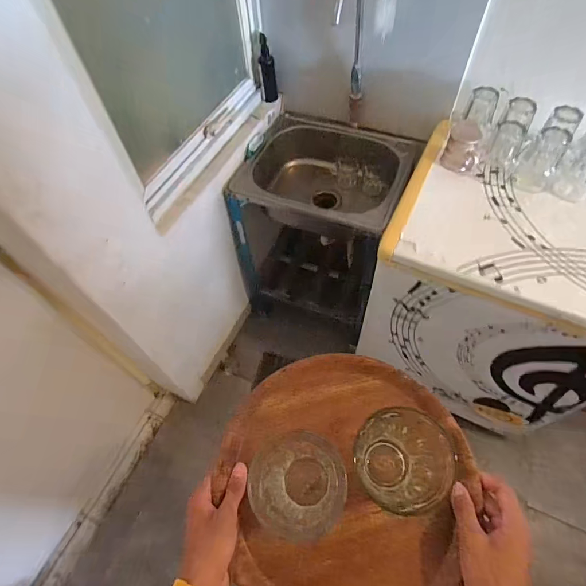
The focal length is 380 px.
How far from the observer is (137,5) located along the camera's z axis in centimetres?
75.6

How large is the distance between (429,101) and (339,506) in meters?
1.111

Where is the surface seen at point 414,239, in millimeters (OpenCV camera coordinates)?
(275, -120, 849)

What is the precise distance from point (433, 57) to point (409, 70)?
7.2cm

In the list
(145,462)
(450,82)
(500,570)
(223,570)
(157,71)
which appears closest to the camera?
(500,570)

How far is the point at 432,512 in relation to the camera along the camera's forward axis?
1.363 ft

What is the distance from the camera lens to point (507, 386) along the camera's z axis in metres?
1.088

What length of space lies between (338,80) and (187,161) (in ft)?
1.815

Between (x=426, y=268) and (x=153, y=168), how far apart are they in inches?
27.64

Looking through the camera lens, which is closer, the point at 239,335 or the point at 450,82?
the point at 450,82

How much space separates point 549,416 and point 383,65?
44.55 inches

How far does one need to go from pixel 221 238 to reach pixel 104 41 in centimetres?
62.0

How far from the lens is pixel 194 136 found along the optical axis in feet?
3.336

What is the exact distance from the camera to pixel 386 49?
43.04 inches

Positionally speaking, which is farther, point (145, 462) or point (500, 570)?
point (145, 462)

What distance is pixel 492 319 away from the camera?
1032 mm

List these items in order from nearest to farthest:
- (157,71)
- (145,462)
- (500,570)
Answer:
(500,570), (157,71), (145,462)

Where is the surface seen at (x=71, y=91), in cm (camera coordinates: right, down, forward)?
(-37.5, -34.2, 63.8)

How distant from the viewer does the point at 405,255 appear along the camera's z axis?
33.42 inches

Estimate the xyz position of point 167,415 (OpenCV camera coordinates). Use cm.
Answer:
(-51.2, 49.8, 153.0)

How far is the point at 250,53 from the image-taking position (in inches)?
43.74

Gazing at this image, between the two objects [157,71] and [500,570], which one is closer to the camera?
[500,570]

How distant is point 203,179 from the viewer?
1.070 metres
